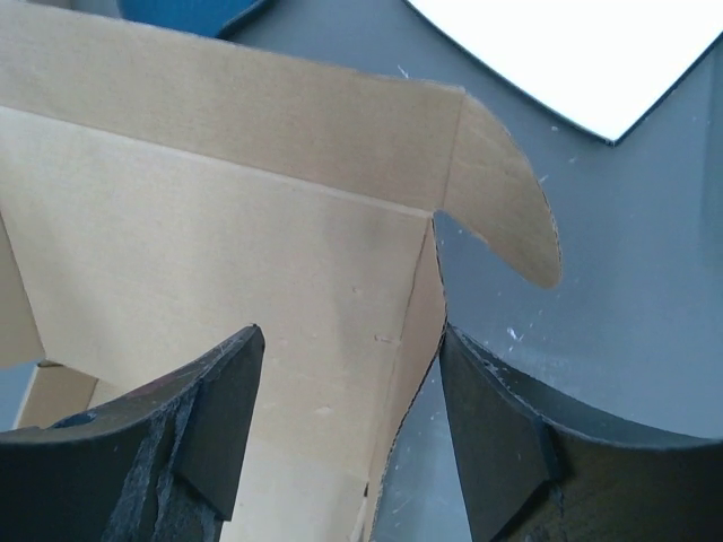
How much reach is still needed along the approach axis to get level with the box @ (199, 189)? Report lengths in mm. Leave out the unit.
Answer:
85
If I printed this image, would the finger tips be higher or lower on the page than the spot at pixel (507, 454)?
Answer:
higher
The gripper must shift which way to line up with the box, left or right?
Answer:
left
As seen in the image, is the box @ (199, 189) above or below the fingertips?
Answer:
above
